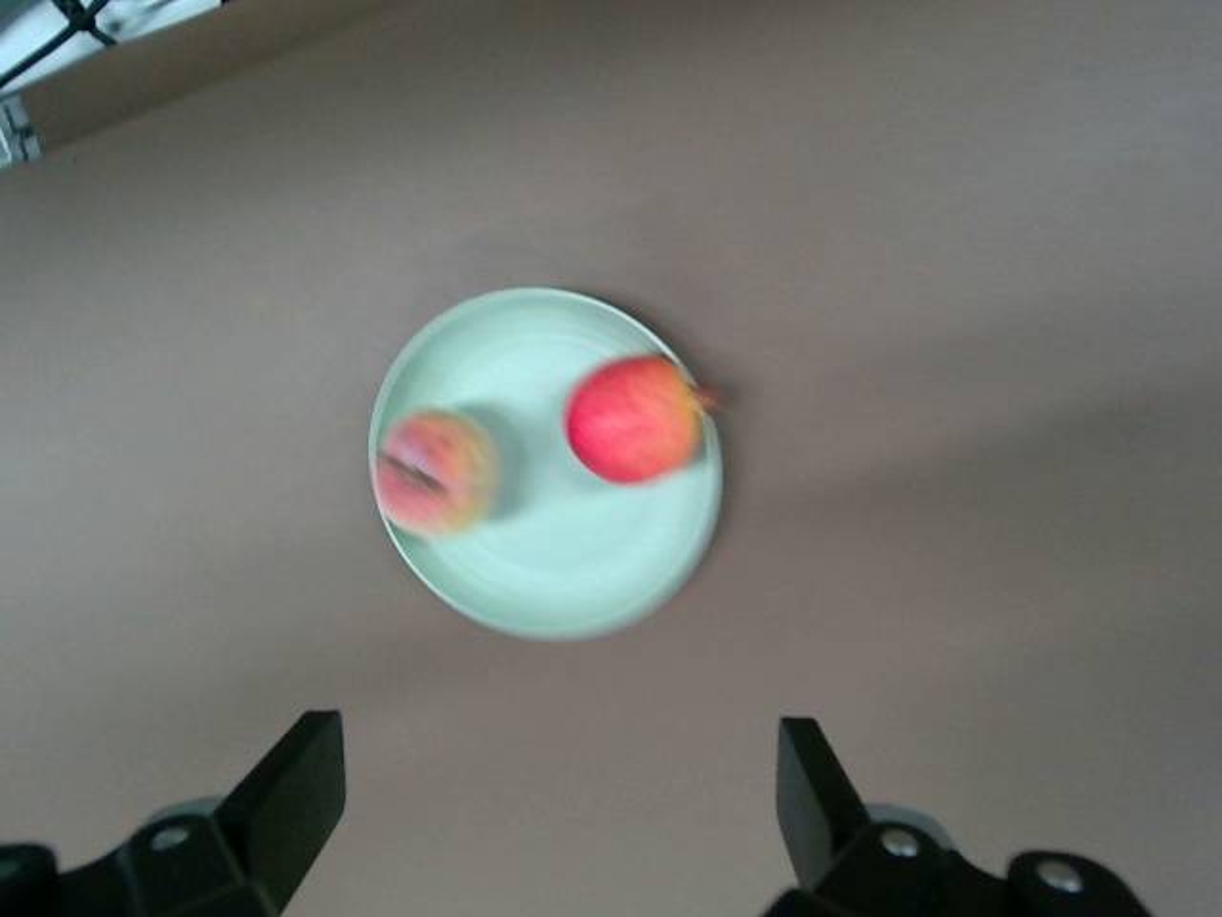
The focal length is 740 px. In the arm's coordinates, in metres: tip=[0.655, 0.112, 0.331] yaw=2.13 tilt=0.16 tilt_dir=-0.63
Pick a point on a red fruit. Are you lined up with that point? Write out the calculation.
Red fruit: at (634, 411)
Spot straight below the gripper: (663, 482)
Offset right in the image ≈ -0.014 m
Offset up in the image ≈ 0.043 m
Image right, in the arm's axes = (cos(yaw), sin(yaw)) = (cos(2.13), sin(2.13)) = (-0.531, 0.848)
Image up, in the arm's axes = (-sin(yaw), cos(yaw)) = (-0.848, -0.531)
Move = offset right × image right + offset up × image up = -0.014 × (-0.531, 0.848) + 0.043 × (-0.848, -0.531) = (-0.029, -0.035) m
New position = tip + move = (0.655, 0.112) + (-0.029, -0.035) = (0.626, 0.077) m
Distance to move = √((-0.029)² + (-0.035)²) = 0.045 m
Lined up (within 0.02 m)? 0.045 ≥ 0.02, so no
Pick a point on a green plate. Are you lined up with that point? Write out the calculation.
Green plate: at (579, 554)
Spot straight below the gripper: (663, 482)
Offset right in the image ≈ -0.061 m
Offset up in the image ≈ -0.062 m
Image right, in the arm's axes = (cos(yaw), sin(yaw)) = (cos(2.13), sin(2.13)) = (-0.531, 0.848)
Image up, in the arm's axes = (-sin(yaw), cos(yaw)) = (-0.848, -0.531)
Move = offset right × image right + offset up × image up = -0.061 × (-0.531, 0.848) + (-0.062) × (-0.848, -0.531) = (0.085, -0.019) m
New position = tip + move = (0.655, 0.112) + (0.085, -0.019) = (0.740, 0.093) m
Distance to move = √(0.085² + (-0.019)²) = 0.087 m
Lined up (within 0.02 m)? 0.087 ≥ 0.02, so no
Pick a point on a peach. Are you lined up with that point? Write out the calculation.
Peach: at (440, 467)
Spot straight below the gripper: (663, 482)
Offset right in the image ≈ -0.133 m
Offset up in the image ≈ 0.008 m
Image right, in the arm's axes = (cos(yaw), sin(yaw)) = (cos(2.13), sin(2.13)) = (-0.531, 0.848)
Image up, in the arm's axes = (-sin(yaw), cos(yaw)) = (-0.848, -0.531)
Move = offset right × image right + offset up × image up = -0.133 × (-0.531, 0.848) + 0.008 × (-0.848, -0.531) = (0.064, -0.117) m
New position = tip + move = (0.655, 0.112) + (0.064, -0.117) = (0.719, -0.005) m
Distance to move = √(0.064² + (-0.117)²) = 0.133 m
Lined up (within 0.02 m)? 0.133 ≥ 0.02, so no
